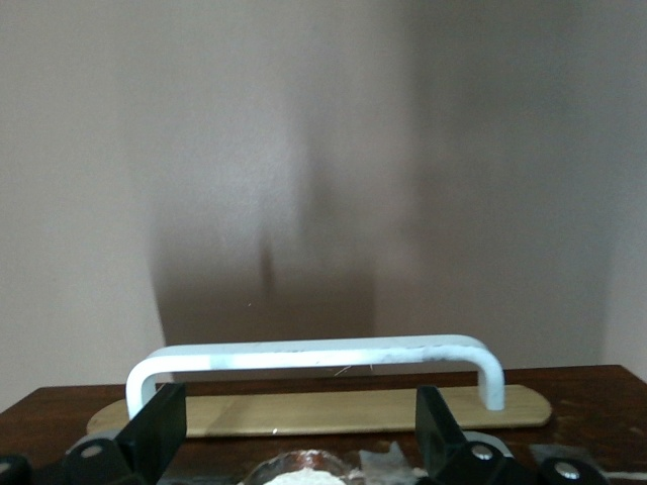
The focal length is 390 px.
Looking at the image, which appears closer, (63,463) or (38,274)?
(63,463)

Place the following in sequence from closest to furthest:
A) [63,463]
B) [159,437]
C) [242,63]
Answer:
[63,463] → [159,437] → [242,63]

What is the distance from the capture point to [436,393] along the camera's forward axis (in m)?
0.139

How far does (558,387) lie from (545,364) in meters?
0.138

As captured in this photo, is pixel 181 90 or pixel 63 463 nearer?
pixel 63 463

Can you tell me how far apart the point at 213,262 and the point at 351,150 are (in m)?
0.138

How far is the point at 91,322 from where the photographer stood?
0.330 meters

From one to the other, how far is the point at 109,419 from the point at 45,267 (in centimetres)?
19.4

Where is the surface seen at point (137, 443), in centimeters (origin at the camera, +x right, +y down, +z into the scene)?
(-5.6, 5.8, 11.4)

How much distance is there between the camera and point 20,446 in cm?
18.3

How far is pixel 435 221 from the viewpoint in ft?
0.968

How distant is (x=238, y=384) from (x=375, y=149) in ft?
0.600

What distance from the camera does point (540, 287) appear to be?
303mm

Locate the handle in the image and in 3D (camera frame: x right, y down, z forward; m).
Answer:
(313, 356), at (-0.006, 0.047, 0.169)

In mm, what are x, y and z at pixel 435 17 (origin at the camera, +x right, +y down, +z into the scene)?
(73, -154, 262)

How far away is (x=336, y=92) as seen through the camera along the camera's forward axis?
0.276 metres

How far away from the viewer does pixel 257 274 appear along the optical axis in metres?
0.312

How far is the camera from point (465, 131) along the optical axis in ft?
0.914
